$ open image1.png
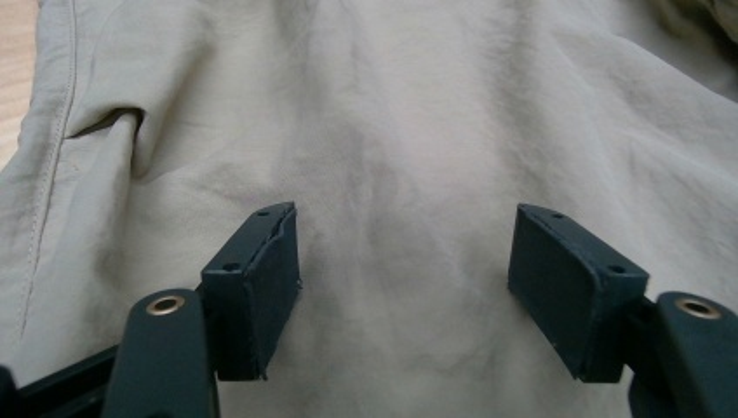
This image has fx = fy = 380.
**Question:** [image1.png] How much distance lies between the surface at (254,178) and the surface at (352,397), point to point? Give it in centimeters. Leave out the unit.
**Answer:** 8.1

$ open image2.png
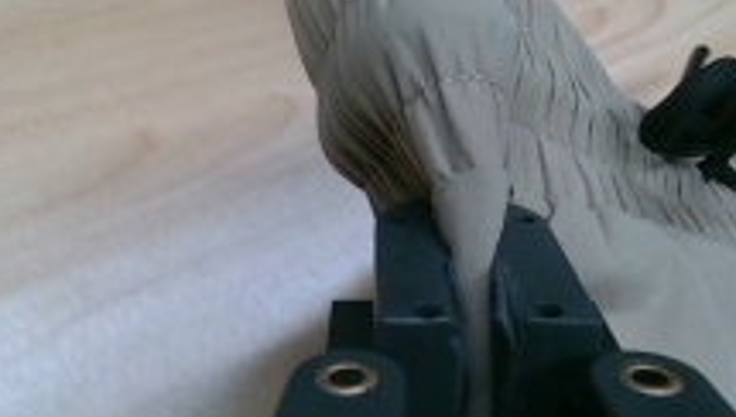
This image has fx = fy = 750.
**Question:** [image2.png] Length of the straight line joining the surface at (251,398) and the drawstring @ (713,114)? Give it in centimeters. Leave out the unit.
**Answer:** 15.9

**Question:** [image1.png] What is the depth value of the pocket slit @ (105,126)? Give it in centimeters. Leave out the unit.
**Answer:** 13.9

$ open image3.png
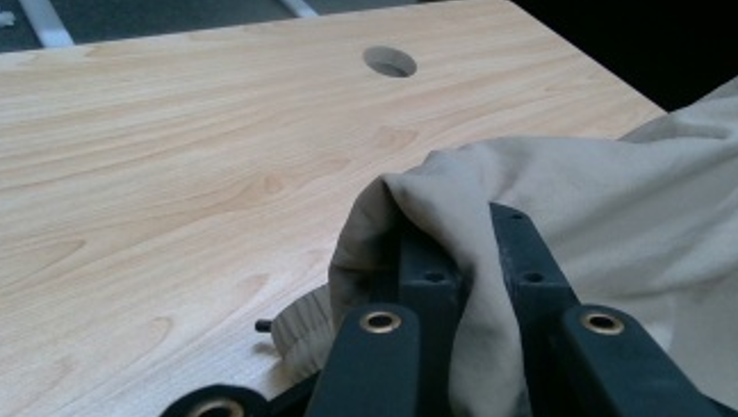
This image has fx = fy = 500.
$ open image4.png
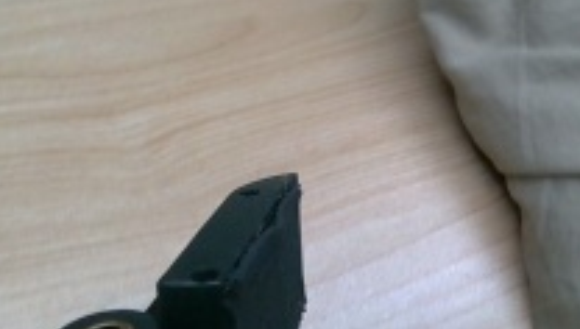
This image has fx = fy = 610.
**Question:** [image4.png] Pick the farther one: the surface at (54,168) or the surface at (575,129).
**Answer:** surface at (54,168)

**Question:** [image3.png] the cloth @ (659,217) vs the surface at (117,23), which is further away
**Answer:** surface at (117,23)

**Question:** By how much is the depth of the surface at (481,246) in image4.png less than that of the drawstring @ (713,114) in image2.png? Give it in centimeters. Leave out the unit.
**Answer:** 5.9

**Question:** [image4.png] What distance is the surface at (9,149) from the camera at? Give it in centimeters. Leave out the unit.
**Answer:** 18.7

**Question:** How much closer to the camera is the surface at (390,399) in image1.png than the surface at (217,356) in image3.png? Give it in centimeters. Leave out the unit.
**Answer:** 14.5

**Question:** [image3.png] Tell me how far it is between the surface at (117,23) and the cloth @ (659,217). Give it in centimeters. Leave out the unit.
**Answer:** 169.8

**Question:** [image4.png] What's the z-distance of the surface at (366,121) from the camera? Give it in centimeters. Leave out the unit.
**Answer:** 19.4

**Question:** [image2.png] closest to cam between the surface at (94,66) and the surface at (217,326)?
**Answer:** surface at (217,326)

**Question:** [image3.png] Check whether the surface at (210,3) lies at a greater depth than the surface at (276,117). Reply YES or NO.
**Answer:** YES

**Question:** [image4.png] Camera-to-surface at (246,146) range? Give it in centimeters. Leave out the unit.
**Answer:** 18.7

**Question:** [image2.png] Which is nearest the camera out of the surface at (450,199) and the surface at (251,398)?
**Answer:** surface at (450,199)

